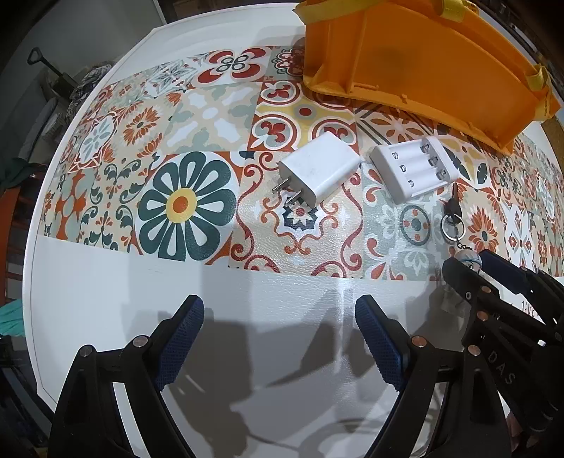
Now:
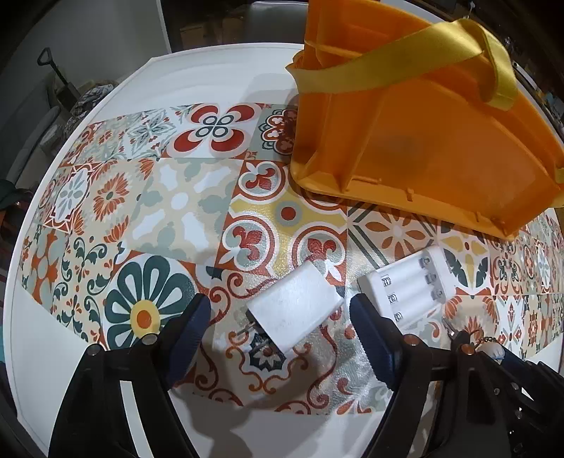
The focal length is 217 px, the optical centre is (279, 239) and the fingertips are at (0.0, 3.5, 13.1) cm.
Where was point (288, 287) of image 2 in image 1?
[314, 145]
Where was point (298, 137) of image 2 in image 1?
[306, 60]
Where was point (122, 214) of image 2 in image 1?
[154, 133]
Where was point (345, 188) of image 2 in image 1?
[349, 90]
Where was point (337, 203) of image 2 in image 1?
[345, 105]
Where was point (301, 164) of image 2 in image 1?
[311, 76]
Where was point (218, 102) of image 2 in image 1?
[231, 48]
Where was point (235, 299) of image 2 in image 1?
[267, 171]
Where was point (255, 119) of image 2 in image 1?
[267, 56]
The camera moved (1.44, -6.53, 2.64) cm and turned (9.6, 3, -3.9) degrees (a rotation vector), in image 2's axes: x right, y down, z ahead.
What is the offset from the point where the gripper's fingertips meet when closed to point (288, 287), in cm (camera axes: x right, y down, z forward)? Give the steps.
Same point in image 1: (314, 145)
Lens distortion: too large to triangulate
Depth: about 12.0 cm
Right of the camera = (x - centre x) * depth / focal length = (288 - 279) * 12.0 / 217 = 0.5 cm
Down from the camera = (y - centre y) * depth / focal length = (287 - 239) * 12.0 / 217 = 2.7 cm
Offset = (right, down, depth) - fingertips = (0.5, 2.7, 12.0) - (0.0, 3.5, 13.1) = (0.5, -0.8, -1.1) cm
Between the fingers? maybe
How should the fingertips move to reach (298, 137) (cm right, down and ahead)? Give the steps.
Same point in image 1: (306, 60)
Lens distortion: too large to triangulate
Depth: about 16.2 cm
Right of the camera: about 1.5 cm
Down from the camera: about -8.3 cm
Offset = (right, down, depth) - fingertips = (1.5, -8.3, 16.2) - (0.0, 3.5, 13.1) = (1.5, -11.8, 3.1) cm
Between the fingers? no
